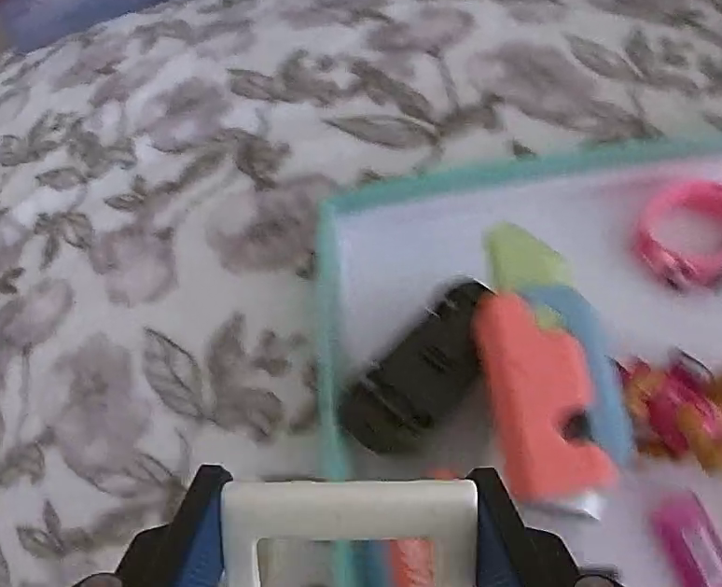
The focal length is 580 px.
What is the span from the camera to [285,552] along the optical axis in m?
0.208

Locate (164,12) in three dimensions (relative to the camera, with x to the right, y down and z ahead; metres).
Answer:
(-0.163, -0.240, 0.424)

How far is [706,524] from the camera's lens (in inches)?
6.68

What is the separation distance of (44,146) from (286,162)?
209 mm

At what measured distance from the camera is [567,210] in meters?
0.253

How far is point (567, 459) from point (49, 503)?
0.761 ft

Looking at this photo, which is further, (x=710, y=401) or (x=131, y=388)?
(x=131, y=388)

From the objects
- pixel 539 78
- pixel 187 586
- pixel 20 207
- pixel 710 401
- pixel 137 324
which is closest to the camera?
pixel 187 586

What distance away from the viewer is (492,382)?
180mm

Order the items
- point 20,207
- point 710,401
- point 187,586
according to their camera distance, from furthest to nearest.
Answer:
point 20,207, point 710,401, point 187,586

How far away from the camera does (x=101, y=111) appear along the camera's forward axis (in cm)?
36.8

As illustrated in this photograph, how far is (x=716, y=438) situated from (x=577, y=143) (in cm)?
16.9

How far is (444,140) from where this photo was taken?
0.951ft

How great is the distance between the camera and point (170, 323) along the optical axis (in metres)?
0.270

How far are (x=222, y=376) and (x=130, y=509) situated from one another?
7.5 cm

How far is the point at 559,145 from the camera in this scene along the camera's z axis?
277 mm

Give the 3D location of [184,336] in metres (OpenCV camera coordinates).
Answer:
(-0.084, 0.020, 0.265)

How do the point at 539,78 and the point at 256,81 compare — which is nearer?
the point at 539,78

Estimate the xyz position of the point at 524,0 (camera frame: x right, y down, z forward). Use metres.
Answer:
(0.111, -0.199, 0.341)

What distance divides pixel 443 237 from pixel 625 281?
0.085 m

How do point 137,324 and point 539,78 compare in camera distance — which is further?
point 539,78

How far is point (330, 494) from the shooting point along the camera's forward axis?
10.5 centimetres

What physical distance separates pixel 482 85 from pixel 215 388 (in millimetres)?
218
